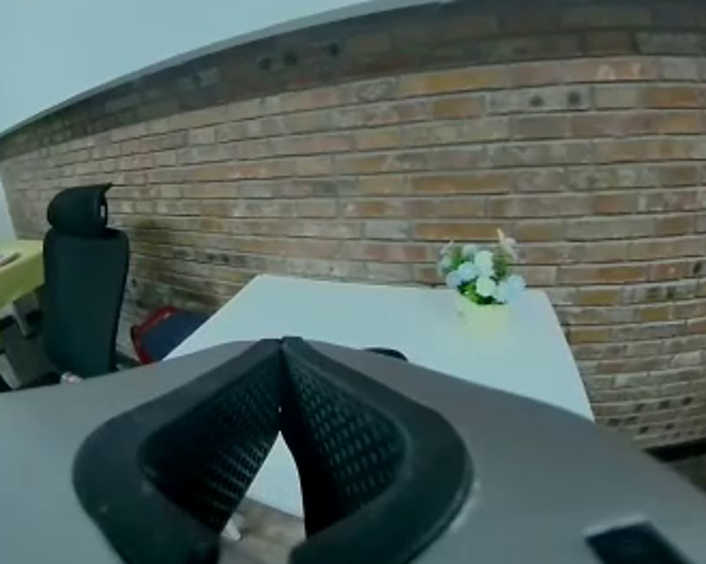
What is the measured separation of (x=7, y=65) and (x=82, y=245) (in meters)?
1.122

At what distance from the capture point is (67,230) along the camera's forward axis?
2.736ft

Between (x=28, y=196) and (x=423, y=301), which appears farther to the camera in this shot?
(x=28, y=196)

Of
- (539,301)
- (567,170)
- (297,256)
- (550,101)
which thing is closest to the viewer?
(550,101)

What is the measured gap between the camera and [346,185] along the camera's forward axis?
815mm

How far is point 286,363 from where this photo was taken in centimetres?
10.6

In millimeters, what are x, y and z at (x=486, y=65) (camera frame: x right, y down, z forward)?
(317, -449, 600)

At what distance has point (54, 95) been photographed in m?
0.748

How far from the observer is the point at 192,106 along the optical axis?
0.800m

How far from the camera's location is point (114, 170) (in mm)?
1008

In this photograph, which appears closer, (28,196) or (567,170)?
(567,170)

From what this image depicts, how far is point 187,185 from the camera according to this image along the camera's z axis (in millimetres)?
946

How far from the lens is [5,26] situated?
633mm

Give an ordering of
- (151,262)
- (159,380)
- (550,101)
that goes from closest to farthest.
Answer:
(159,380) < (550,101) < (151,262)

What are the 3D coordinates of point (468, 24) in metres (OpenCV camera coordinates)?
(0.286, -0.534, 0.560)

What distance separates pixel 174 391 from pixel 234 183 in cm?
93.5

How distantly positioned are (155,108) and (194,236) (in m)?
0.475

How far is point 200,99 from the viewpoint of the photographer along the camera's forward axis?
2.573 ft

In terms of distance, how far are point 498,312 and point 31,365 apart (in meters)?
2.463

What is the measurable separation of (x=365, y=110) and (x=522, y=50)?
38.6cm

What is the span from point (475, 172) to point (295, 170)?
1.511 feet

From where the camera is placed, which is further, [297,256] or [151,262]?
[151,262]

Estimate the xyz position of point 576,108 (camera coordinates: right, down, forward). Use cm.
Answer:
(51.5, -34.1, 60.2)
